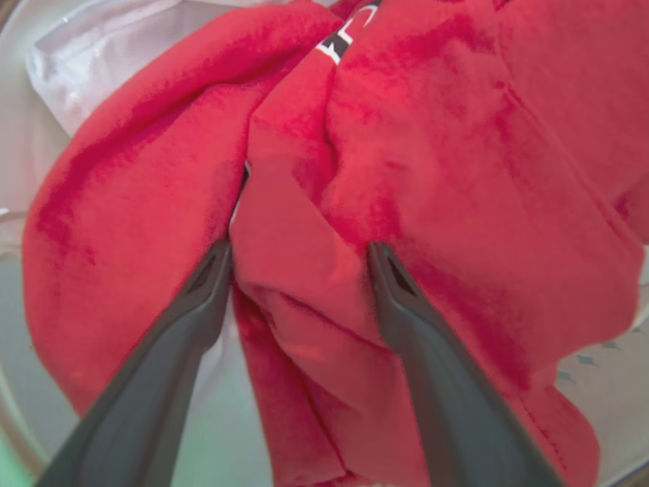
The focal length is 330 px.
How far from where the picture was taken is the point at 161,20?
106 mm

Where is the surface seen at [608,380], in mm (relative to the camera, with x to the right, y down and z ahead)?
(113, 54, 137)

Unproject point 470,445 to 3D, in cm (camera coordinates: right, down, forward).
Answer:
(2.5, 3.4, 5.7)

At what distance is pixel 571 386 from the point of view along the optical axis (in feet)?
0.468

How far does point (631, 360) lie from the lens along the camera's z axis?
0.456 ft

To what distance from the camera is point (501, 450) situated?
0.183ft

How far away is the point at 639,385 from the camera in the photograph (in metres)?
0.130

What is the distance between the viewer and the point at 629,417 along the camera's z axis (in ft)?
0.404

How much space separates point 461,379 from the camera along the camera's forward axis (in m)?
0.064

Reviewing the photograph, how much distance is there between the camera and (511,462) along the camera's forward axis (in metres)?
0.054

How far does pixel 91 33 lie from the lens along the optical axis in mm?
95

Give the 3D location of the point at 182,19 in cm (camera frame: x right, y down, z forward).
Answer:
(-5.1, -8.2, 11.0)
